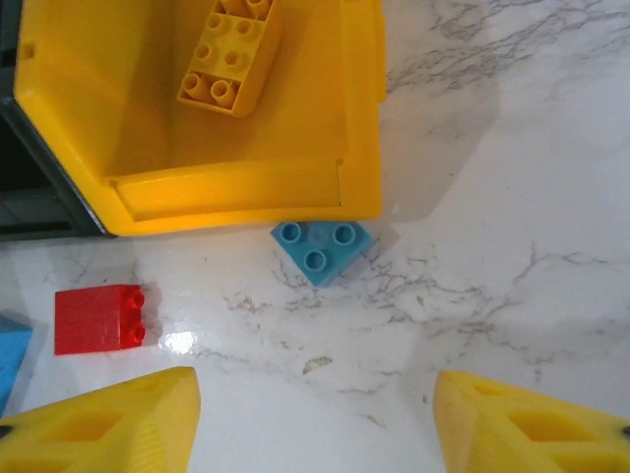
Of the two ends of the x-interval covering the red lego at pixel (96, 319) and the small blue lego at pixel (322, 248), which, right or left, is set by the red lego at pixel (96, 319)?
Left

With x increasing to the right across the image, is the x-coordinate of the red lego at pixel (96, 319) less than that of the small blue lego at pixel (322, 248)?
Yes

